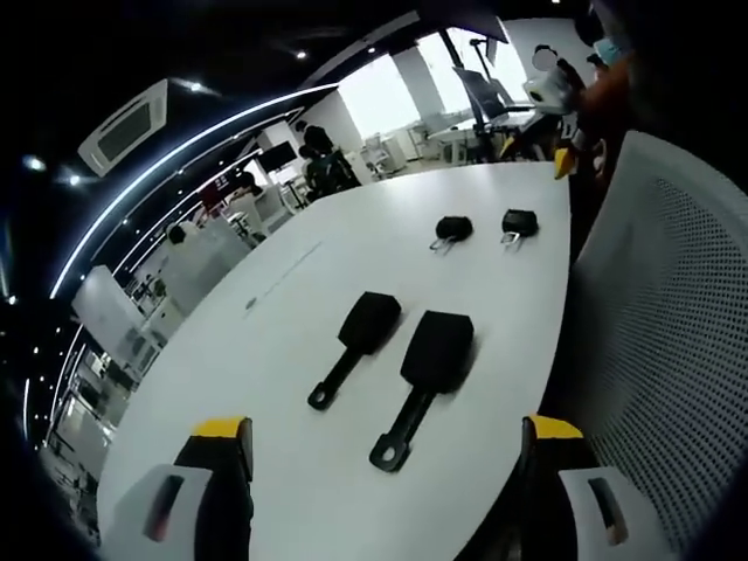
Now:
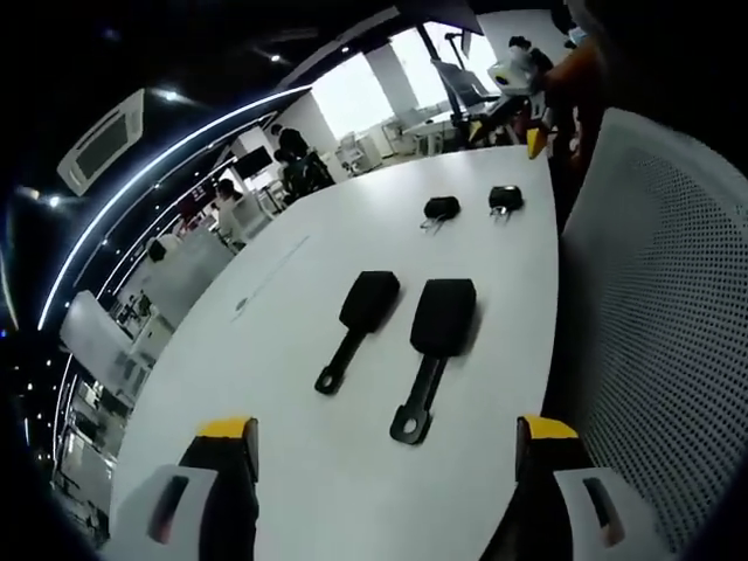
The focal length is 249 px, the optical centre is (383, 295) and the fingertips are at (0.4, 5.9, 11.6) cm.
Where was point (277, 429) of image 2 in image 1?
[269, 435]
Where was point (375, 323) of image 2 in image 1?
[373, 345]
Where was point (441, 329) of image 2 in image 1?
[432, 362]
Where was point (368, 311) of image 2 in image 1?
[366, 334]
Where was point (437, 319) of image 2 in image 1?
[429, 353]
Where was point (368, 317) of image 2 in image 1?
[366, 340]
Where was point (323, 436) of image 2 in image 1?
[310, 449]
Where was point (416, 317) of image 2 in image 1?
[409, 350]
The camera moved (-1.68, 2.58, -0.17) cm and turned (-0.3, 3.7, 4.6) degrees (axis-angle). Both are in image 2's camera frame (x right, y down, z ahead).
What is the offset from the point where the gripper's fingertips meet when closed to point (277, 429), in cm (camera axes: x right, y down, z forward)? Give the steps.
In image 1: (269, 435)
Lens distortion: too large to triangulate
Depth by eye ≈ 24.3 cm
Right of the camera ≈ -12.5 cm
Down from the camera ≈ 15.7 cm
Offset = (right, down, depth) - fingertips = (-12.5, 15.7, 24.3) - (0.4, 5.9, 11.6) = (-12.9, 9.8, 12.7) cm
Between the fingers? no
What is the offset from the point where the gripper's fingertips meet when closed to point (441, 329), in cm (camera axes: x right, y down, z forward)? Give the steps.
In image 1: (432, 362)
Lens distortion: too large to triangulate
Depth by eye ≈ 21.0 cm
Right of the camera = (x - centre x) * depth / focal length = (441 - 383) * 21.0 / 249 = 4.9 cm
Down from the camera = (y - centre y) * depth / focal length = (329 - 295) * 21.0 / 249 = 2.9 cm
Offset = (right, down, depth) - fingertips = (4.9, 2.9, 21.0) - (0.4, 5.9, 11.6) = (4.5, -3.0, 9.4) cm
Between the fingers? no
